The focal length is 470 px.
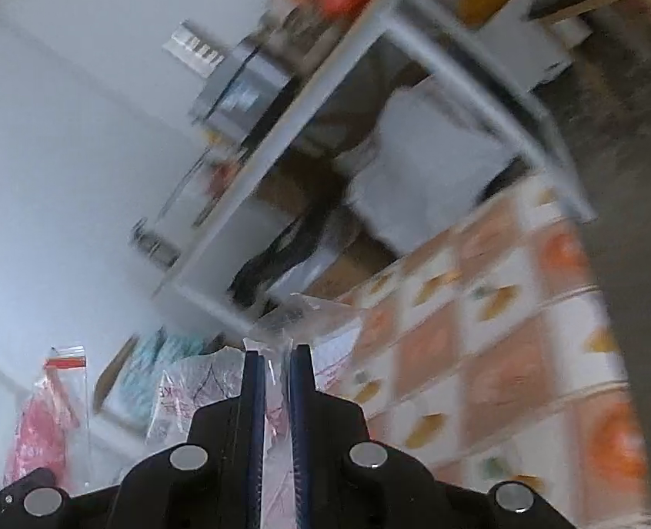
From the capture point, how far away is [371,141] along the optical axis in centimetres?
169.4

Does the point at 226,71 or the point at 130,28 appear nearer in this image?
the point at 226,71

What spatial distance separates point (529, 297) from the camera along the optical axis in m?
0.389

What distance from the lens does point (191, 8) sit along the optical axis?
7.065ft

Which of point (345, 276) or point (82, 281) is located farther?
point (82, 281)

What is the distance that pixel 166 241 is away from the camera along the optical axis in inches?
61.11

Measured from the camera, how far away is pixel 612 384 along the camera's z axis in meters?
0.272

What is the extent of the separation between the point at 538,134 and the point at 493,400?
1.309 meters

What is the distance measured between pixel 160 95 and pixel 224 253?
1080 mm

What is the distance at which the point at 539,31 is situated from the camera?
4.684 feet

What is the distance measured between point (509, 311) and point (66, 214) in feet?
7.176

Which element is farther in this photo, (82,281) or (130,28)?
(130,28)

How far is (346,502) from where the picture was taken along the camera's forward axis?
0.265 ft

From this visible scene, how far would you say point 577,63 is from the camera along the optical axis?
1005mm

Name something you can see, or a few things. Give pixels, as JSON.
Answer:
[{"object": "thin crinkled wrapper", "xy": [278, 435]}]

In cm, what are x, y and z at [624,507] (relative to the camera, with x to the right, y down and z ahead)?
(17.5, 13.8, 20.5)

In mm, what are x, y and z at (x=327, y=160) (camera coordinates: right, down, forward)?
(14, -525, 2369)

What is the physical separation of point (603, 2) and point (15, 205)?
238.7 centimetres
